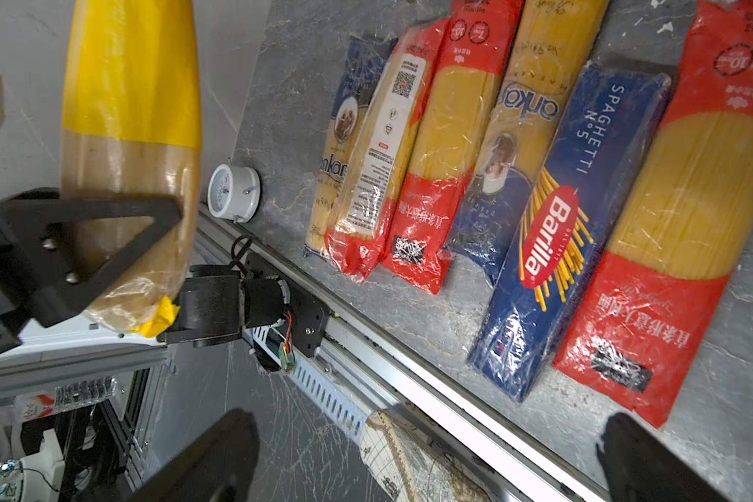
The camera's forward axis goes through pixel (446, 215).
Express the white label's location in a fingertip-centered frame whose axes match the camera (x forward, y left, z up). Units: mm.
287, 31, 174

